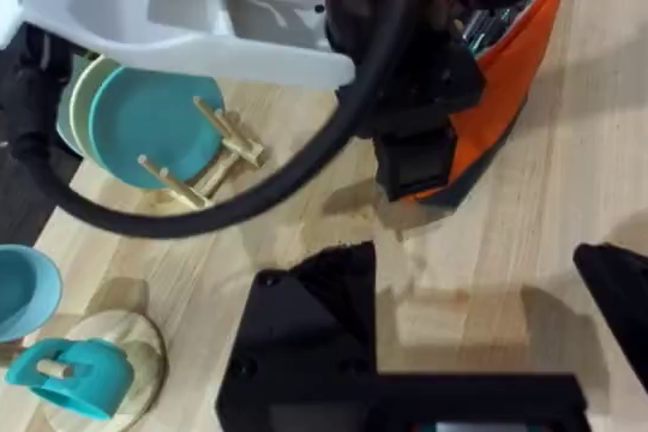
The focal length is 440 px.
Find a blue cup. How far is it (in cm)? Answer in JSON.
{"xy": [18, 294], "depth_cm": 27.8}
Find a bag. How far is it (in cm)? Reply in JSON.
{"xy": [507, 84], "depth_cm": 33.7}
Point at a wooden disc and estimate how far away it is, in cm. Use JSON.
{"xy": [145, 358], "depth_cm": 34.7}
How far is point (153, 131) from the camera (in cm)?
36.0
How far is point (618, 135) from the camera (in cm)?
37.5
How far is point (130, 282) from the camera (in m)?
0.386
